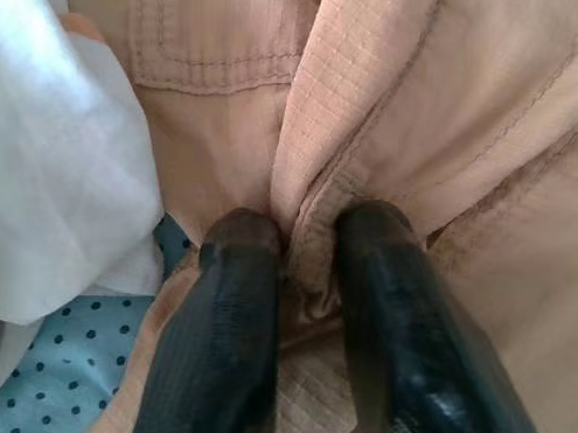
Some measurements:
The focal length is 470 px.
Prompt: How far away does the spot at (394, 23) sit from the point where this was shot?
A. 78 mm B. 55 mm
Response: A

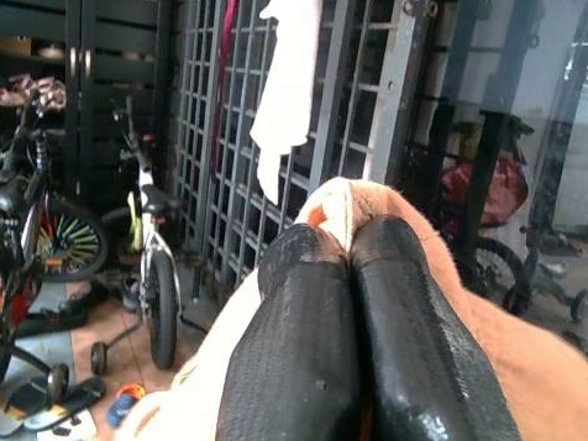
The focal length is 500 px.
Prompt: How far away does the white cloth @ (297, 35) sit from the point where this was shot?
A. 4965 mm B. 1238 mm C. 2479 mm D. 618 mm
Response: B

